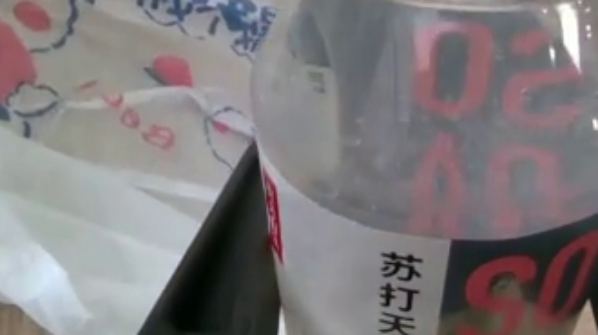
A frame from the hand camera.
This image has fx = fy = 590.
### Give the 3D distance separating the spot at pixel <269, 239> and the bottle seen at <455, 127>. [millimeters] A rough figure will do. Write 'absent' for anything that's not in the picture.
43 millimeters

